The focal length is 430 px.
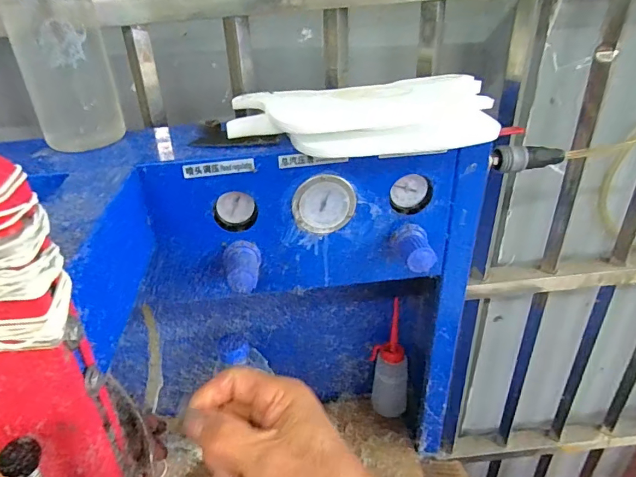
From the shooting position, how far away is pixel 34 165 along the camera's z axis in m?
0.361

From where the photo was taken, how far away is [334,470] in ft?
0.817

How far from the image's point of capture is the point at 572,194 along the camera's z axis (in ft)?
1.936

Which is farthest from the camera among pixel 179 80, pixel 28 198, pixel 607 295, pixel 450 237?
pixel 607 295

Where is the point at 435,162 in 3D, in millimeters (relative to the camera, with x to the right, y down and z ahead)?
(104, -68, 400)

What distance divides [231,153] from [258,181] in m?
0.033

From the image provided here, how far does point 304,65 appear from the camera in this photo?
586mm

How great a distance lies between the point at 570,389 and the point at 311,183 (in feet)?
2.158

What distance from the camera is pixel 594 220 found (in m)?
0.664

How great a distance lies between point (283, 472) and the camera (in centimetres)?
24.4

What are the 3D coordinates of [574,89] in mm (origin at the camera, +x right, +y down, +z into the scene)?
(302, -178, 546)

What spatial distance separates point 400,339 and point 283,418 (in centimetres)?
38.4

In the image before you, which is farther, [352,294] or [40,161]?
[352,294]

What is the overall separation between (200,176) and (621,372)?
814mm

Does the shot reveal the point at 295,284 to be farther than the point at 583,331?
No

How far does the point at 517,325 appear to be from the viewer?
0.722 meters

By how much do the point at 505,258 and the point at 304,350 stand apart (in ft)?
1.084

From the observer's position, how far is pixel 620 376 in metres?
0.808

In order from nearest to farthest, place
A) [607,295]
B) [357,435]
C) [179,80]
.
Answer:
[179,80], [357,435], [607,295]

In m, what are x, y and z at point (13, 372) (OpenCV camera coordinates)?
(-0.152, 0.067, 0.205)

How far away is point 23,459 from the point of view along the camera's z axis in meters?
0.204

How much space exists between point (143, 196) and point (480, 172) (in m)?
0.304

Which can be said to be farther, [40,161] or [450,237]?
[450,237]
